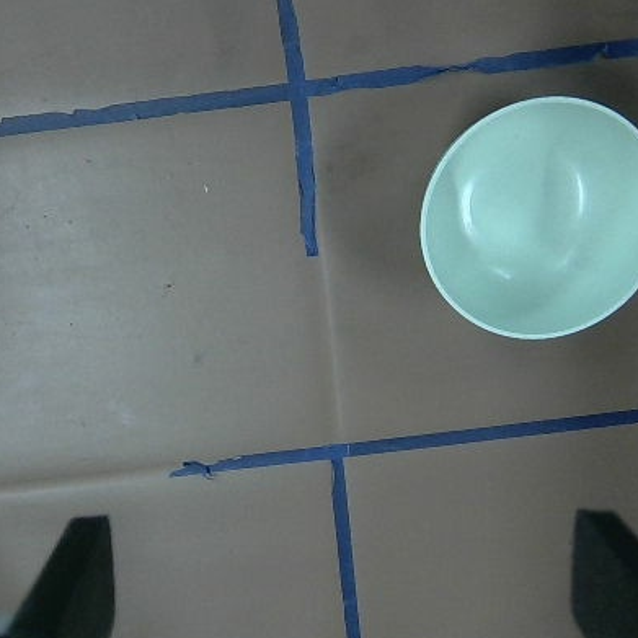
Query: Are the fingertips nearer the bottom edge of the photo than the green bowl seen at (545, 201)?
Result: Yes.
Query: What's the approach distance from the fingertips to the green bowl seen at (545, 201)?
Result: Something like 30.4cm.
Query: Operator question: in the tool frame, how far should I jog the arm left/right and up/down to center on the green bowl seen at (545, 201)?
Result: You'd move 14.6cm to the right and 6.4cm up.
